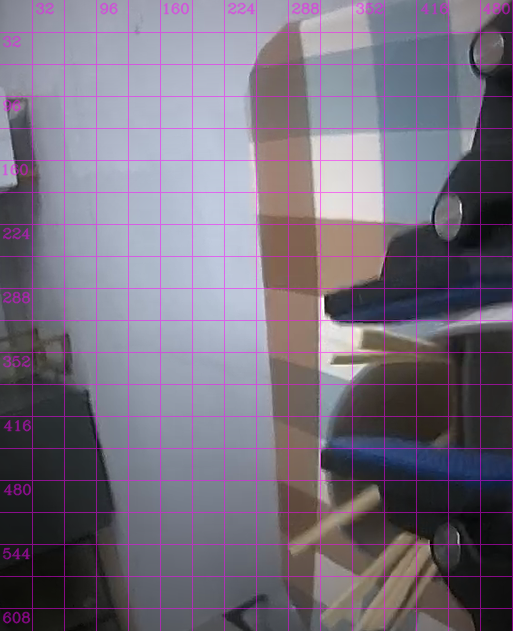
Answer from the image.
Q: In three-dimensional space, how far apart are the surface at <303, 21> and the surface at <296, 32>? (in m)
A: 0.011m
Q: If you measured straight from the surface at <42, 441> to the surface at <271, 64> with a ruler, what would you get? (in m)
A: 1.518m
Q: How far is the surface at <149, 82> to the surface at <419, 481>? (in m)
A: 1.221m
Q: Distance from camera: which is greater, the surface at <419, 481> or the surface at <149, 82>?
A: the surface at <149, 82>
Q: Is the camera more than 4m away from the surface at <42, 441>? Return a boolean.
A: false
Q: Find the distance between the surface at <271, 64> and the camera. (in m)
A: 0.422m
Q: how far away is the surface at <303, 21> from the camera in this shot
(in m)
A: 0.388m
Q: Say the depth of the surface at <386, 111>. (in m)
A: 0.359m
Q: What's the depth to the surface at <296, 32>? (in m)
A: 0.394m
